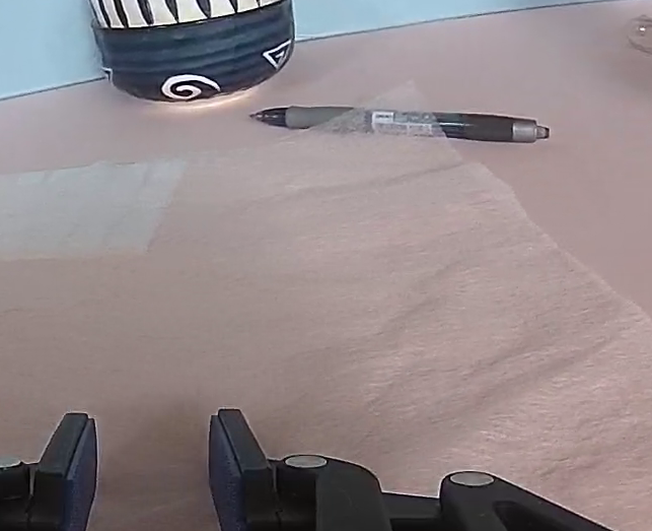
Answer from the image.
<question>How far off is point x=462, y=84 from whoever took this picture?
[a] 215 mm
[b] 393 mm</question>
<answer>b</answer>
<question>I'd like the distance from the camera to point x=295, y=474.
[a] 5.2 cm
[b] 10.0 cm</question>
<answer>b</answer>
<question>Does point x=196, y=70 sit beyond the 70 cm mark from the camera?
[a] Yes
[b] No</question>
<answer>b</answer>
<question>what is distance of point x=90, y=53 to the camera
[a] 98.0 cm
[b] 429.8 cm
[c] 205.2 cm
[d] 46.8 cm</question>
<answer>d</answer>
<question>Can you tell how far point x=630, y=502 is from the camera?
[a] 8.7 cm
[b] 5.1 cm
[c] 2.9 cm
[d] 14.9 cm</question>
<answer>d</answer>
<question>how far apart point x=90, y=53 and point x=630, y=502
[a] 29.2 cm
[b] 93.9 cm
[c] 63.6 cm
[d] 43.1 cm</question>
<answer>d</answer>
